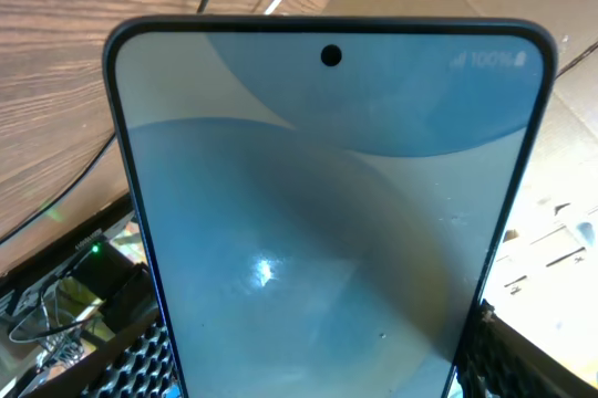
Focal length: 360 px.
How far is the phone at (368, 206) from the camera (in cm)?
7.4
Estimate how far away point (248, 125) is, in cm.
6.7
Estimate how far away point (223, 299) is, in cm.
8.6
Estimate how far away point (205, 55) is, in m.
0.061
